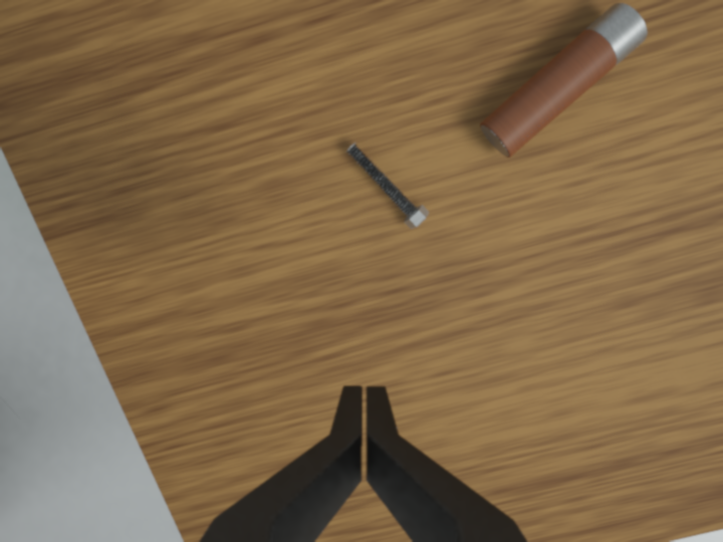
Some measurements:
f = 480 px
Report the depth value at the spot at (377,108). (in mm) about 198 millimeters
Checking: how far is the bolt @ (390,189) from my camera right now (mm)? about 200 millimeters
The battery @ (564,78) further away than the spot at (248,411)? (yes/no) no
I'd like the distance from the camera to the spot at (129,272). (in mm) about 215 millimeters
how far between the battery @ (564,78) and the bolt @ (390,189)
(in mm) about 77 millimeters
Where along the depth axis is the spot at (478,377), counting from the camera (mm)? about 231 millimeters
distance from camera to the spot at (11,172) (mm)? about 205 millimeters
